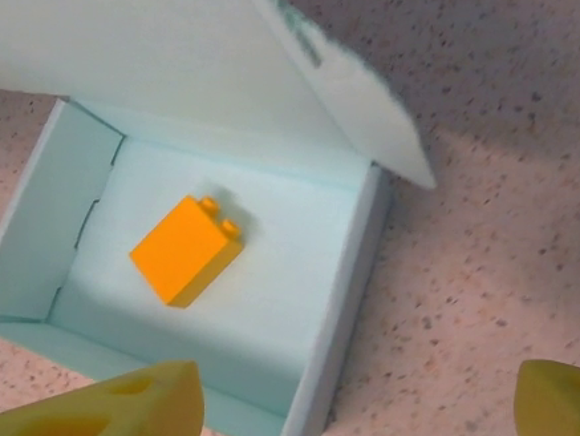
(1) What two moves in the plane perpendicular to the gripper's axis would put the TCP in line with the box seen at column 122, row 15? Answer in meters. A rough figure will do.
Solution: 0.06 meters left, 0.06 meters up
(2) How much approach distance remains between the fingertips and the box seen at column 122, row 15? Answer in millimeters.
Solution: about 62 millimeters
